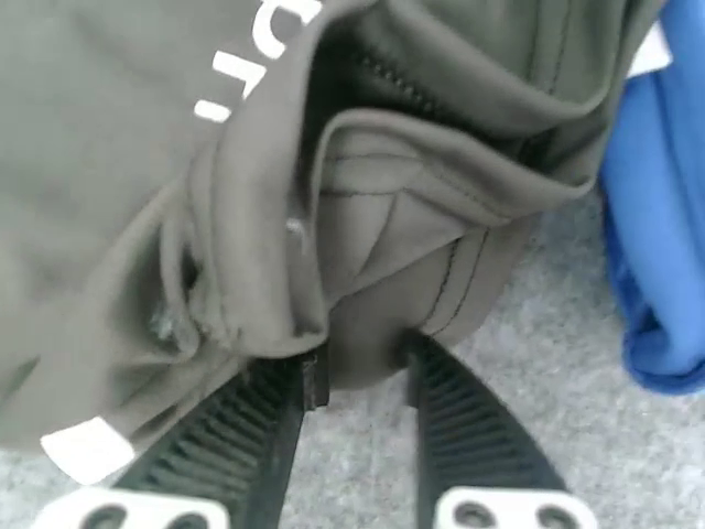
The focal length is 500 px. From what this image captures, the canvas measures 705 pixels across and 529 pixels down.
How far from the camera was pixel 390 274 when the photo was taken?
4.84 inches

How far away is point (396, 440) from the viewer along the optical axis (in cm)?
13.8

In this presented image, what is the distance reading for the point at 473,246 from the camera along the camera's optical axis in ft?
0.410

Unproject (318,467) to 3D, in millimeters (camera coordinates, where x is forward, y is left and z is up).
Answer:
(136, 12, -55)

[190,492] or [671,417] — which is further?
[671,417]

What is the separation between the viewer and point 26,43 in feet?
0.354

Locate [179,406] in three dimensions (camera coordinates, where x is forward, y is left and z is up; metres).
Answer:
(0.124, 0.046, -0.035)

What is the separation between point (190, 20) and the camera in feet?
0.362

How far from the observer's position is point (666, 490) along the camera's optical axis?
15.6 centimetres

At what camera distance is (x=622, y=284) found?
12.9 cm

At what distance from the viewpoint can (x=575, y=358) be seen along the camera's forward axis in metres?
0.144

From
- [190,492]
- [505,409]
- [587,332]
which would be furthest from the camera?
[587,332]

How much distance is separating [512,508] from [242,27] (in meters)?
0.109

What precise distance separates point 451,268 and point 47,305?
0.095m

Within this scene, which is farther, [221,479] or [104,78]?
[104,78]

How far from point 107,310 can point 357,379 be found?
2.44 inches

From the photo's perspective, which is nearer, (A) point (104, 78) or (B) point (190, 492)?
(B) point (190, 492)

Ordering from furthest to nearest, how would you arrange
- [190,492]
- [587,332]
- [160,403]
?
[587,332] → [160,403] → [190,492]

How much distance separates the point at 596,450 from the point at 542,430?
19 mm

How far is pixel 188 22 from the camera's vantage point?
0.362 ft

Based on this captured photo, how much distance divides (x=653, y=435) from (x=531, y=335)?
0.177ft

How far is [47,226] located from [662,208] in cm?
13.8

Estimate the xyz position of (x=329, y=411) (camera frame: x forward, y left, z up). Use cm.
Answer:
(13.4, 0.9, -3.9)
